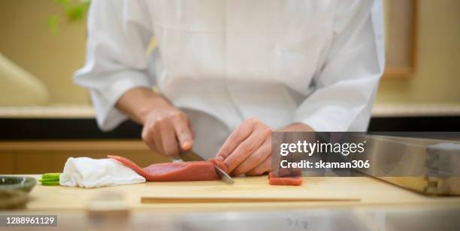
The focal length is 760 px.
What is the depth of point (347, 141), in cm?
113.5
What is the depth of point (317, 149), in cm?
112.1
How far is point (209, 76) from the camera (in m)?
1.563
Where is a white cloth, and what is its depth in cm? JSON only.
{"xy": [97, 173], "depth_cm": 120.2}
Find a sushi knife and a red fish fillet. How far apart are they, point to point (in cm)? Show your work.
Sushi knife: at (199, 158), depth ≈ 135.4 cm
Red fish fillet: at (175, 170), depth ≈ 125.9 cm
Offset across the image ≈ 3.9 cm
Depth offset = 135.4 - 125.9 = 9.5 cm
Total distance = sqrt(offset across the image^2 + depth offset^2) = sqrt(3.9^2 + 9.5^2) = 10.3 cm
